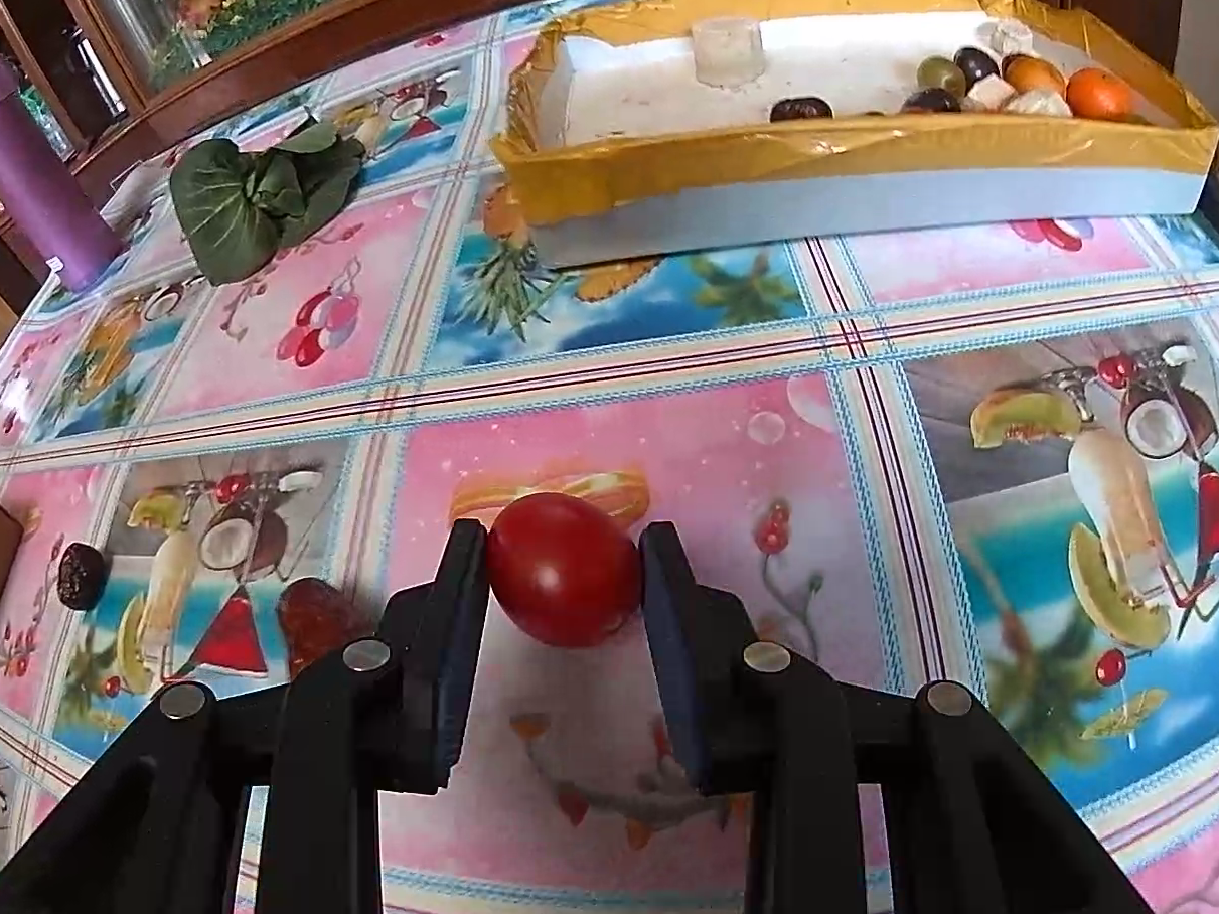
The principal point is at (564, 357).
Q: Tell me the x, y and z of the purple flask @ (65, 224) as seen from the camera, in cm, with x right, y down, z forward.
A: [-39.1, -12.1, 36.6]
